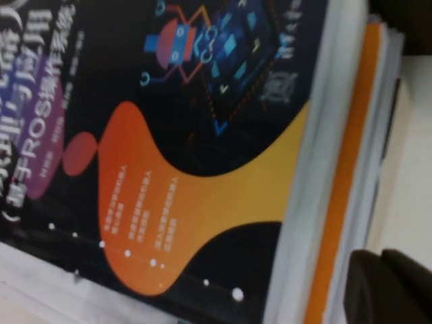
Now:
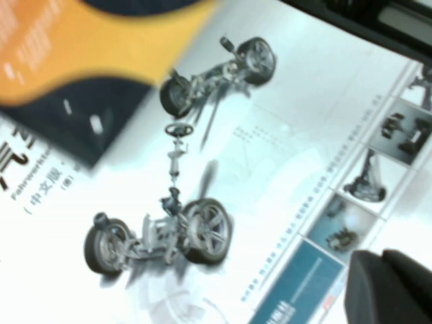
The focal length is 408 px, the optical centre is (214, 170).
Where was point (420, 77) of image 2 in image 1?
out of view
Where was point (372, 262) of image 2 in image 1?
on the gripper
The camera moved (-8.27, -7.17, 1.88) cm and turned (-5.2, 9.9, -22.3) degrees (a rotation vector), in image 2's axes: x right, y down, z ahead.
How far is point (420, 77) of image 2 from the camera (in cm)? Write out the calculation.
In image 1: out of view, so can't triangulate
Depth by eye ≈ 18.9 cm
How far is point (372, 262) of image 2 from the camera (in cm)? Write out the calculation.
In image 1: it moves with the camera, so can't triangulate
Depth by eye ≈ 10.5 cm
